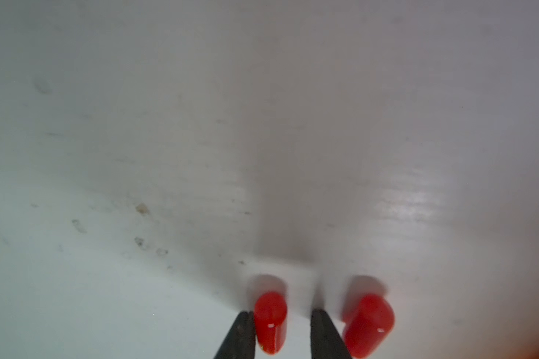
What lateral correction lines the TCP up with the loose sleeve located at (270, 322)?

Left: 0.5 centimetres.

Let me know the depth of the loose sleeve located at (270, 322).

8.7 centimetres.

